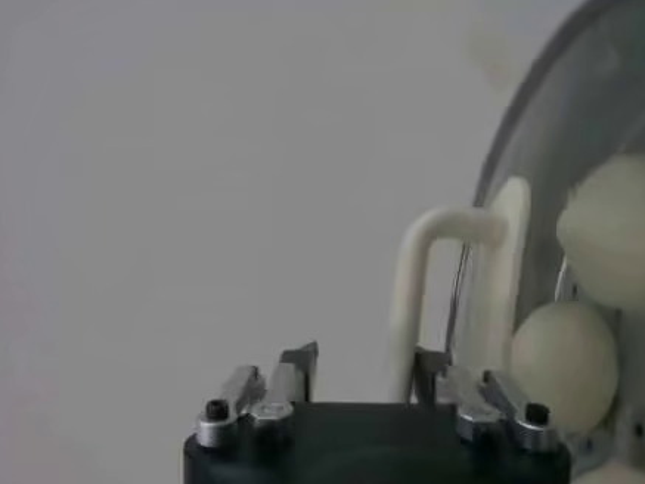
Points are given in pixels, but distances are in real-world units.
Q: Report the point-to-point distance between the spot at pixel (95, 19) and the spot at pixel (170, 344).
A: approx. 39.6 centimeters
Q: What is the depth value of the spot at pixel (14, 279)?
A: approx. 53.9 centimeters
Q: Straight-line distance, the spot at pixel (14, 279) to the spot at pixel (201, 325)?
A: approx. 20.9 centimeters
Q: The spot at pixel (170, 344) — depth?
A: approx. 53.3 centimeters
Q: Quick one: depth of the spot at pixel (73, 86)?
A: approx. 57.6 centimeters
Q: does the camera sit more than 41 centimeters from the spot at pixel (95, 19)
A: yep
